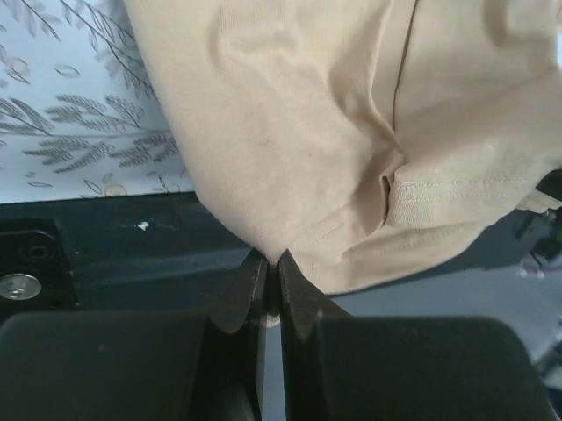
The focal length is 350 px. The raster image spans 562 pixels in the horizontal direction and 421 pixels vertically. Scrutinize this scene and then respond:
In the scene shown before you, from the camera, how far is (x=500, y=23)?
19.0cm

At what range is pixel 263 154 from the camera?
139 millimetres

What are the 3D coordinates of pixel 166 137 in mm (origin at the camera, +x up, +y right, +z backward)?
(38, -54, -171)

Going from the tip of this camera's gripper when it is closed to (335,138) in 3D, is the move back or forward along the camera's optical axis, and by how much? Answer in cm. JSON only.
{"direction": "forward", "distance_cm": 1.9}

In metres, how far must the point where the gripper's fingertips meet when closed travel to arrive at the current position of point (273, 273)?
0.026

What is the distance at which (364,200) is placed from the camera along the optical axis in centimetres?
17.4

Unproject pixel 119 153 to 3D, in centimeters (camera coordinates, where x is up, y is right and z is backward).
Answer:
(3.0, -7.5, -16.7)

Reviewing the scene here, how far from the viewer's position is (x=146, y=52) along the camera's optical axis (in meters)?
0.129

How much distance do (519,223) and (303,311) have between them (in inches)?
14.45

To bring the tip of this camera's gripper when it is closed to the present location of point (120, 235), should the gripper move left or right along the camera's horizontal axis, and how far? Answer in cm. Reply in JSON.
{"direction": "left", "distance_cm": 8.6}

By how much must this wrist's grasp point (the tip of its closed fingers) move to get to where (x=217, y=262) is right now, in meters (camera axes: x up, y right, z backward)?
(-0.015, -0.037, -0.085)

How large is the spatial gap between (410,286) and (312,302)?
0.295 metres

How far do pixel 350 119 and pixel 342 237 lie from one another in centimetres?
6.0

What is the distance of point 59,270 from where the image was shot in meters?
0.192

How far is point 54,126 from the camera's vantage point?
150 mm

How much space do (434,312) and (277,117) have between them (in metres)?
0.353

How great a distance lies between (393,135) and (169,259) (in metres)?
0.152

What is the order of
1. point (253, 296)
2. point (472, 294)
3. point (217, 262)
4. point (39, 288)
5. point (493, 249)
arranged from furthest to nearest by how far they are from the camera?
point (472, 294) → point (493, 249) → point (217, 262) → point (39, 288) → point (253, 296)

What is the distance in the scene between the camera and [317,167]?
0.159m

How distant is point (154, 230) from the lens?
7.90 inches

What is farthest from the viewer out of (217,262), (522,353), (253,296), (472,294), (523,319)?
(523,319)

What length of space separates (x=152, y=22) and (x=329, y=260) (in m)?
0.130

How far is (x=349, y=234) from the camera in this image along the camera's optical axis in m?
0.172

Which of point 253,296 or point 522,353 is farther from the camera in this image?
point 253,296

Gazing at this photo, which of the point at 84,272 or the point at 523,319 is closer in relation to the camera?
the point at 84,272

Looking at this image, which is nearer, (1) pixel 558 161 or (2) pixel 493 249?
(1) pixel 558 161

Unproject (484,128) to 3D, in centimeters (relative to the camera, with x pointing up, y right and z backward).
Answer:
(3.9, 9.7, -15.7)
